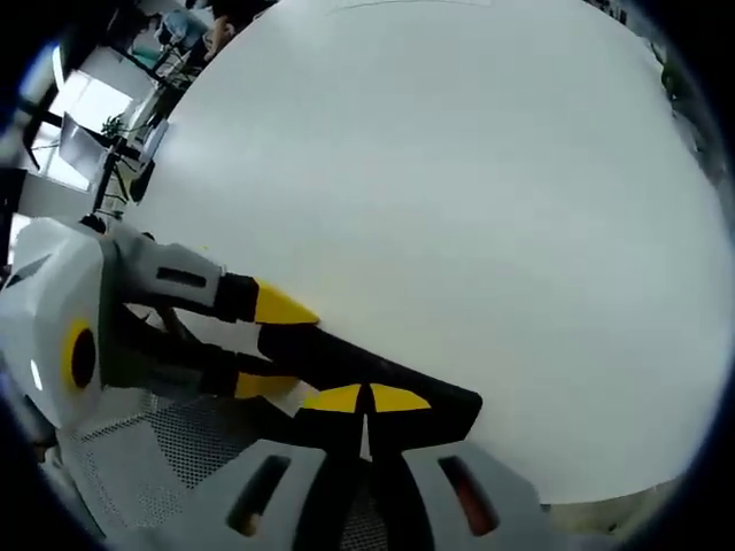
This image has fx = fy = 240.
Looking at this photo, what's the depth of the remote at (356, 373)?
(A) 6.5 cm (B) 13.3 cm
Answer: B
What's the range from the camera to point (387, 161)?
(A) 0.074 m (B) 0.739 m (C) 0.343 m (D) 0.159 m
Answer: D
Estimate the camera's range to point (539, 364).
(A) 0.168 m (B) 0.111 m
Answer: B
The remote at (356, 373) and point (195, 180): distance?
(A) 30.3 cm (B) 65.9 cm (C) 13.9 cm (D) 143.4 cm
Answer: A
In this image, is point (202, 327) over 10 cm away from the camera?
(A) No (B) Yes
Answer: B
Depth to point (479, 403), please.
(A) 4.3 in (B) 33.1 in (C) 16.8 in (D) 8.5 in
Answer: A
